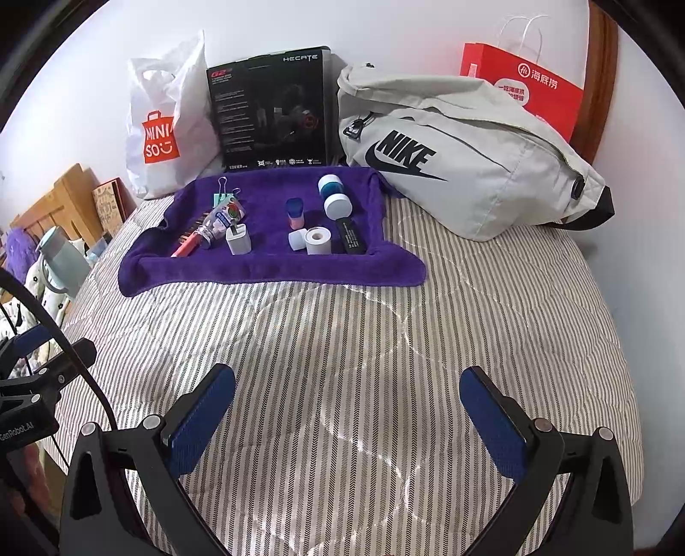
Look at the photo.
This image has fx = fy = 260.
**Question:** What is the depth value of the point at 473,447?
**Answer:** 17.7 cm

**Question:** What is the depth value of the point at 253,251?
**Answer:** 31.7 cm

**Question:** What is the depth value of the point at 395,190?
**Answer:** 38.0 cm

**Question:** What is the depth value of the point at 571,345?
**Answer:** 22.9 cm

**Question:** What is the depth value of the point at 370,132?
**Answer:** 35.5 cm

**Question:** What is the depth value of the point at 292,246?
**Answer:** 30.5 cm

